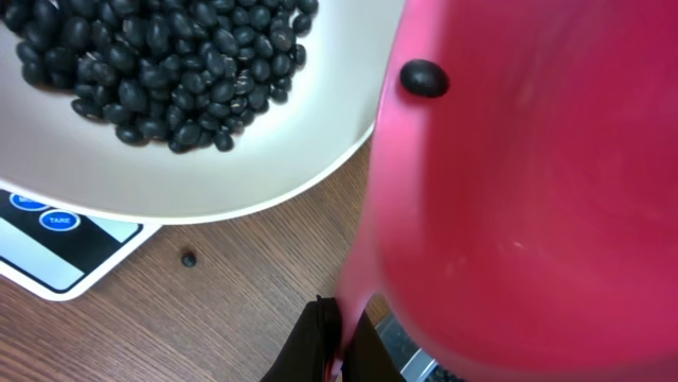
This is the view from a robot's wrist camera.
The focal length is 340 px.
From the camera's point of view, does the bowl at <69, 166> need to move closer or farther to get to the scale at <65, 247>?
Farther.
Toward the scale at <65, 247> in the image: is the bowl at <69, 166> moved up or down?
Down.
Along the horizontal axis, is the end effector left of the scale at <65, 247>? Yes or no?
No.
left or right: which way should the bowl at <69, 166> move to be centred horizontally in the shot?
Right.
